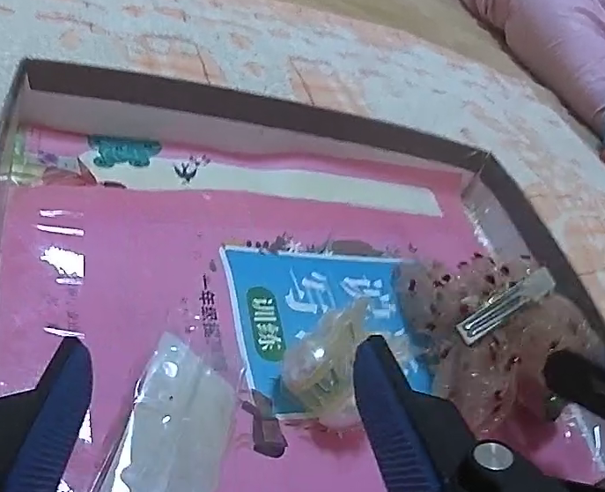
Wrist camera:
The vector from the blue label at [274, 309] to the flat metal hair clip at [507, 304] has a length of 106 millimeters.
Along the camera's viewing axis, the blue label at [274, 309] is 226 millimeters out.
The surface at [520, 85] appears at a camera distance of 737 millimeters.
Depth comparison of the surface at [323, 456] and the flat metal hair clip at [507, 304]: the farther is the flat metal hair clip at [507, 304].
The estimated depth of the surface at [416, 69] from the camera is 550 millimeters.
The camera sees the surface at [583, 70] at a depth of 754 millimeters.
